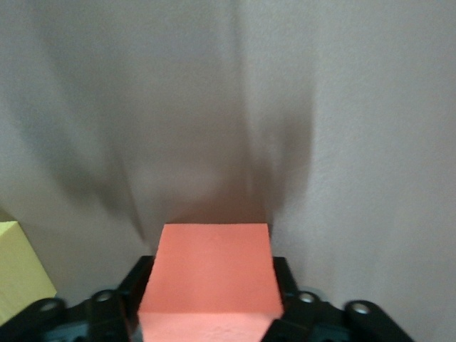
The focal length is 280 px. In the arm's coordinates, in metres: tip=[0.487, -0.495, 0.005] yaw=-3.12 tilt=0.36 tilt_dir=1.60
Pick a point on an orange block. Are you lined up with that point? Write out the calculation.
Orange block: at (211, 278)
Where the gripper would land: (214, 259)
Gap right in the picture ≈ 0.002 m
Gap up in the picture ≈ 0.028 m (measured parallel to the ground, though from here the point appears below the landing spot)
Picture right, in the arm's axes = (cos(yaw), sin(yaw)) = (cos(-3.12), sin(-3.12)) = (-1.000, -0.022)
Picture up, in the arm's axes = (-sin(yaw), cos(yaw)) = (0.022, -1.000)
Move = gap right × picture right + gap up × picture up = 0.002 × (-1.000, -0.022) + 0.028 × (0.022, -1.000) = (-0.001, -0.028) m
Target = tip + move = (0.487, -0.495) + (-0.001, -0.028) = (0.486, -0.523) m
Length of the move = √((-0.001)² + (-0.028)²) = 0.028 m
Lined up (within 0.02 m)? 0.028 ≥ 0.02, so no
